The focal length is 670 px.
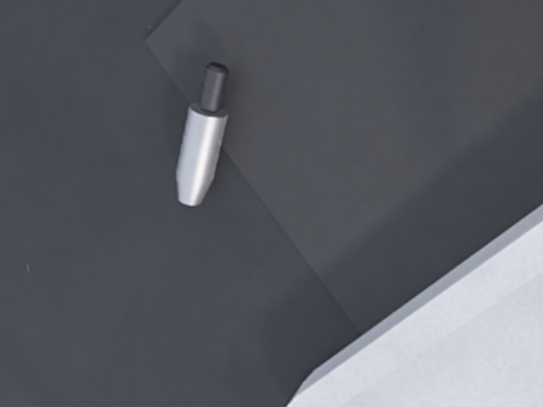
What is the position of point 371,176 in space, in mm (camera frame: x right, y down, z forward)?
(22, -6, 151)

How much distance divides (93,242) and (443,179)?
103 millimetres

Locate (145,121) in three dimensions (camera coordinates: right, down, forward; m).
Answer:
(-0.033, -0.021, 0.173)

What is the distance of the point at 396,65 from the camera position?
141 millimetres

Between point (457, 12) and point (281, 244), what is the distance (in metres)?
0.069

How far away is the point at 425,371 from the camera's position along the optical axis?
0.158m

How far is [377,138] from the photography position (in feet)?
0.484

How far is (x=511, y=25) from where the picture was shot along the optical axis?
129 mm

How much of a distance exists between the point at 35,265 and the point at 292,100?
0.105 meters

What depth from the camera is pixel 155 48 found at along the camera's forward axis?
0.537 ft

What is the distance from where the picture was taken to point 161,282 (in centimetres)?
18.9

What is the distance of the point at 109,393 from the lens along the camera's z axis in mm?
213

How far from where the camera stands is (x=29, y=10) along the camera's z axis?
6.98 inches

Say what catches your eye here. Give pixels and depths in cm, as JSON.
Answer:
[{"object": "plug", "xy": [203, 137], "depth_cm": 15.6}]
